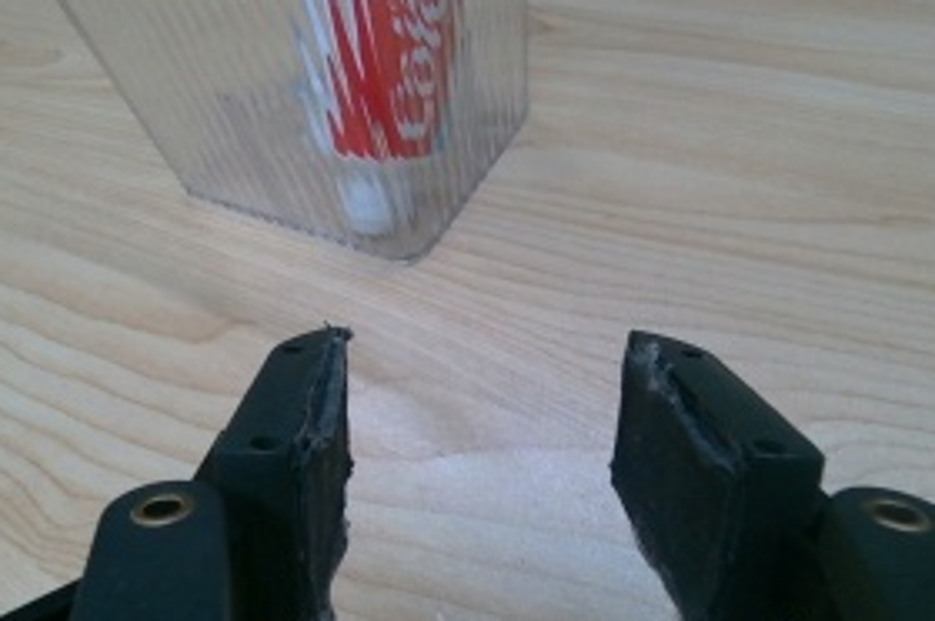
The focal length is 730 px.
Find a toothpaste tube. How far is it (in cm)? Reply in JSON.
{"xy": [375, 51], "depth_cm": 16.1}
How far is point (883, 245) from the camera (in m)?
0.189
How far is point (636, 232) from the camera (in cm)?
20.7
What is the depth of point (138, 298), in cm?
22.9
